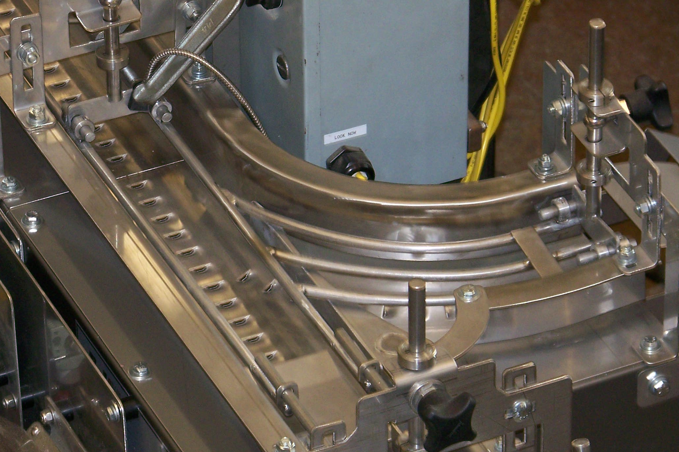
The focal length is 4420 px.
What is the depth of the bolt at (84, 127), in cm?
376.5
